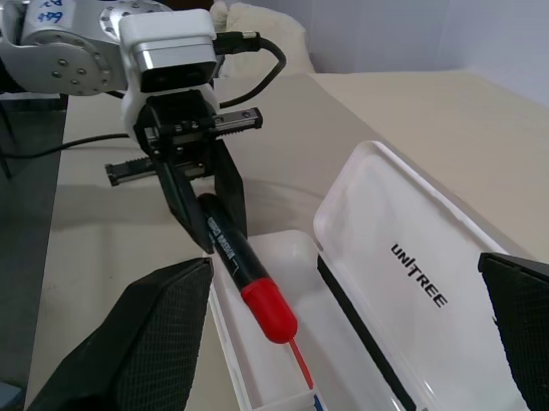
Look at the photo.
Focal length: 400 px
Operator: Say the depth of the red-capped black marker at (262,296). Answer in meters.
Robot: Maybe 0.194m.
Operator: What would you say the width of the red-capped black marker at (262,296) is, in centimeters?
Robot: I'd say 1.6cm.
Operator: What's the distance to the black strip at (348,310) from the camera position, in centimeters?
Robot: Maybe 27.9cm.
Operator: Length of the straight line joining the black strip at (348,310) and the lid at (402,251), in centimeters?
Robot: Just about 6.1cm.
